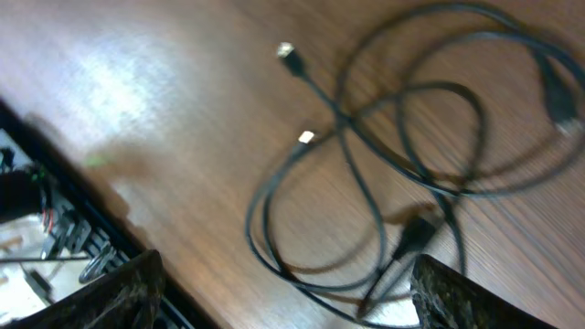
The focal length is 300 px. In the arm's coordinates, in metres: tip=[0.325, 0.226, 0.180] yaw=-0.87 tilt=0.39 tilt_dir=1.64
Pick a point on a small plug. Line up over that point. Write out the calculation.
Small plug: at (289, 56)
Spot straight below the gripper: (356, 161)
Error right in the picture ~ -0.065 m
Error up in the picture ~ 0.094 m
Picture right, in the arm's axes = (cos(yaw), sin(yaw)) = (cos(-0.87), sin(-0.87)) = (0.645, -0.764)
Picture up, in the arm's axes = (-sin(yaw), cos(yaw)) = (0.764, 0.645)
Move = error right * picture right + error up * picture up = -0.065 * (0.645, -0.764) + 0.094 * (0.764, 0.645) = (0.030, 0.110) m
Target = tip + move = (0.325, 0.226) + (0.030, 0.110) = (0.355, 0.336) m
Distance to move = sqrt(0.030**2 + 0.110**2) = 0.114 m
Lined up to begin with (within 0.02 m)? 0.114 >= 0.02, so no
